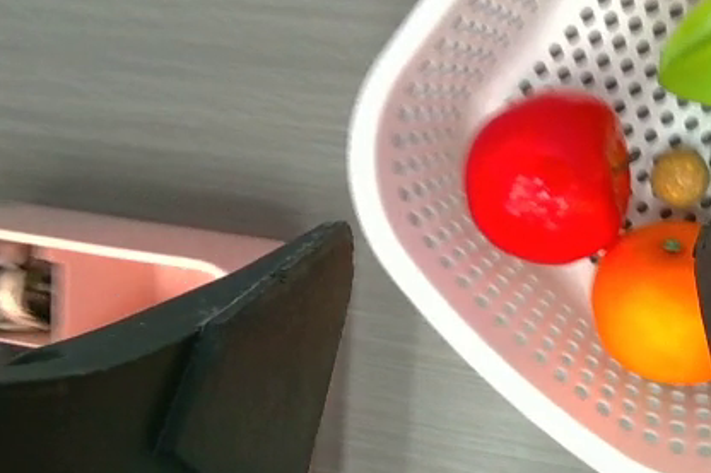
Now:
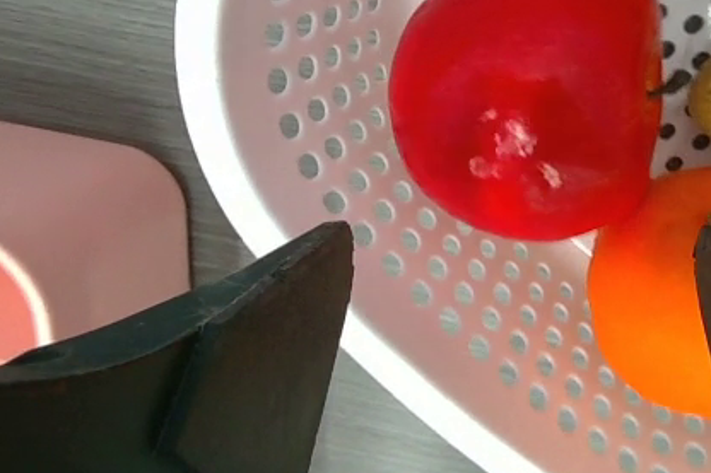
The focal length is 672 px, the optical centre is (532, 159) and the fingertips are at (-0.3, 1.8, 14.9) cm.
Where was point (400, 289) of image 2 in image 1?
[470, 297]
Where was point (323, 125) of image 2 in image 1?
[422, 199]
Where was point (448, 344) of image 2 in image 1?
[501, 334]
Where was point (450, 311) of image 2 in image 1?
[501, 314]
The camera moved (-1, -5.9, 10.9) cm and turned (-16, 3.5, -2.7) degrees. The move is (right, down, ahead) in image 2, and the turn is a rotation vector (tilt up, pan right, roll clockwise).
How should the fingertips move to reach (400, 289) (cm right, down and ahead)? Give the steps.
Same point in image 1: (470, 297)
Lens distortion: small
With the camera's turn undone = (470, 297) rotated by (16, -3.5, 2.7) degrees = (428, 104)
Shift in y = 104 − 289 = -185 px
Pixels from centre = 104 − 159 = -55 px
Depth = (focal length × move down − pixels from centre × move ahead) / shift = (672 × (-5.9) − (-55) × 10.9) / (-185) = (-3964.8 − (-599.5)) / (-185) = -3365.3 / (-185) = 18.2 cm
Right of the camera = (x − centre x) × depth / focal length = (400 − 532) × 18.2 / 672 = -3.6 cm
Down from the camera = (y − centre y) × depth / focal length = (289 − 159) × 18.2 / 672 = 3.5 cm
From the fingertips = (right, down, depth) − fingertips = (-3.6, 3.5, 18.2) − (-0.3, 1.8, 14.9) = (-3.3, 1.7, 3.3) cm
Between the fingers? no
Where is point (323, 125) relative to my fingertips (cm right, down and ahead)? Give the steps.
Same point in image 1: (422, 199)
Lens distortion: small
With the camera's turn undone = (422, 199) rotated by (16, -3.5, 2.7) degrees = (379, 2)
Shift in y = 2 − 125 = -123 px
Pixels from centre = 2 − 159 = -157 px
Depth = (focal length × move down − pixels from centre × move ahead) / shift = (672 × (-5.9) − (-157) × 10.9) / (-123) = (-3964.8 − (-1711.3)) / (-123) = -2253.5 / (-123) = 18.3 cm
Right of the camera = (x − centre x) × depth / focal length = (323 − 532) × 18.3 / 672 = -5.7 cm
Down from the camera = (y − centre y) × depth / focal length = (125 − 159) × 18.3 / 672 = -0.9 cm
From the fingertips = (right, down, depth) − fingertips = (-5.7, -0.9, 18.3) − (-0.3, 1.8, 14.9) = (-5.4, -2.7, 3.4) cm
Between the fingers? no
